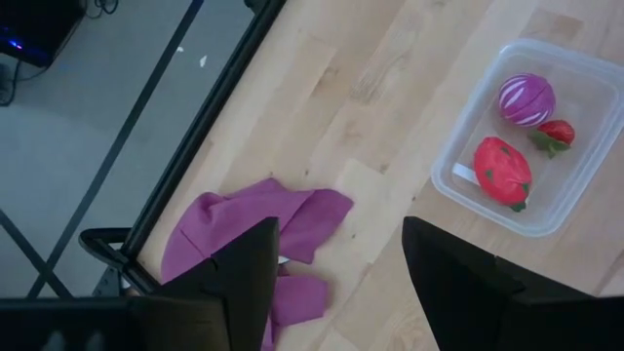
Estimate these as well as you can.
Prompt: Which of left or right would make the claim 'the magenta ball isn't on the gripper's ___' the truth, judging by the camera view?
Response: left

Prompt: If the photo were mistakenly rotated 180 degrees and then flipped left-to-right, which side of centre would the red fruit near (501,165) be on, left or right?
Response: right

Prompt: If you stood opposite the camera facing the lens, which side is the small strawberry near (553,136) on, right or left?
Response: left

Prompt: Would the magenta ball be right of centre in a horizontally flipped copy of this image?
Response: no

